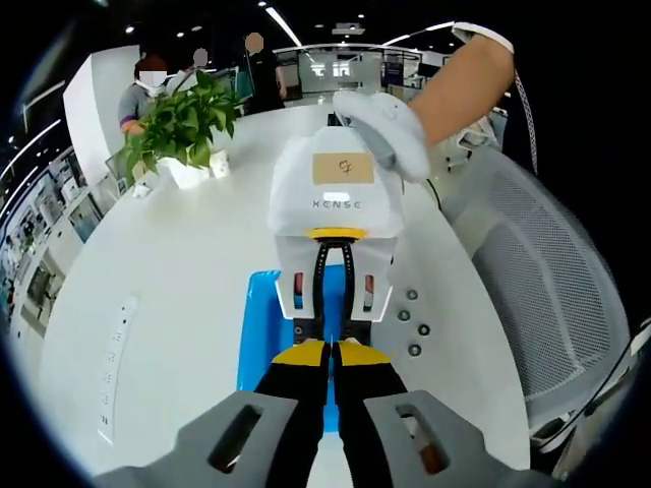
Let me know the length of the tan sticker seen at (338, 168).
1.0 inches
